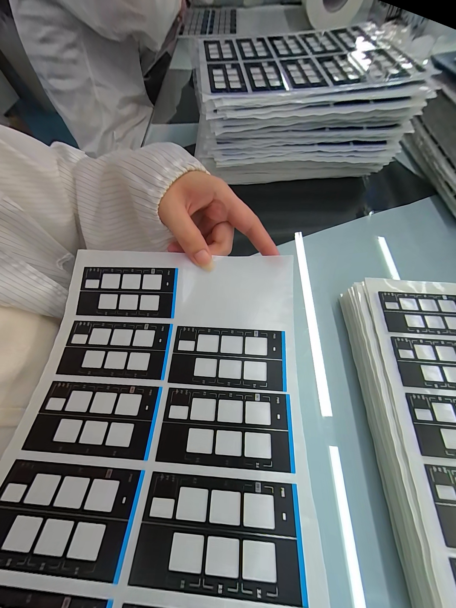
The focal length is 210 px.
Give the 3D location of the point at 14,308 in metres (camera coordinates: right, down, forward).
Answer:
(-0.212, 0.004, 0.211)

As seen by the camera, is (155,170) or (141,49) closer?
(155,170)

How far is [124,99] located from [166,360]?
0.936m

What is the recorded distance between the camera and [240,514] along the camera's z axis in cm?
12.4

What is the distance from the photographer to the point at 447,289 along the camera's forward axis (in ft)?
0.750

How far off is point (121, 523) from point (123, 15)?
100.5 centimetres

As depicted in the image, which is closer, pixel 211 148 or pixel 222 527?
pixel 222 527

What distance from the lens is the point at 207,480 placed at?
13.4 cm

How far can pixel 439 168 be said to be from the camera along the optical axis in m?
0.330

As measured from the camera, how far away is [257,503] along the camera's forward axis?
126 mm

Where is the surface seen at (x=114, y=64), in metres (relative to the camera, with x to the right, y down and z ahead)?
(-0.339, -0.713, 0.633)

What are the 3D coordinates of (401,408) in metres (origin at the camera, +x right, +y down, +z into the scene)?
(0.149, 0.090, 0.183)

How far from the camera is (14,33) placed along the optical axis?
1.568 meters

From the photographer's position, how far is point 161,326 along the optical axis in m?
0.185

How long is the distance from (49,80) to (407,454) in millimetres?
1124

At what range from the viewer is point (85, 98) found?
2.173 feet

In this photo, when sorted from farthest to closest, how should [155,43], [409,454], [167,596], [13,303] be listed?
[155,43] → [13,303] → [409,454] → [167,596]

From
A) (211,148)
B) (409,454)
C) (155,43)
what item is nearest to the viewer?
(409,454)

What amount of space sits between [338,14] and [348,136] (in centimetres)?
62.7

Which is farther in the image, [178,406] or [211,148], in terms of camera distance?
[211,148]

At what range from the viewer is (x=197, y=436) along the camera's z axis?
0.147 meters

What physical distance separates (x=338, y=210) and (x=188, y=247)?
0.333m

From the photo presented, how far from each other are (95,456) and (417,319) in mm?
304
